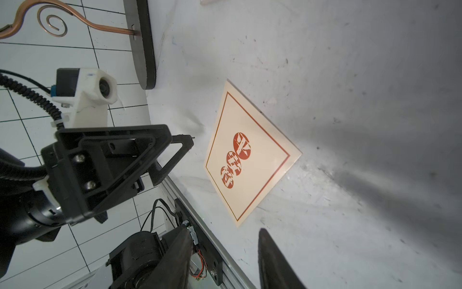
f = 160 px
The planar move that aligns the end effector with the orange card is one inch to the right and zero inches up.
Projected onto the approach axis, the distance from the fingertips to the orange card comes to three inches.
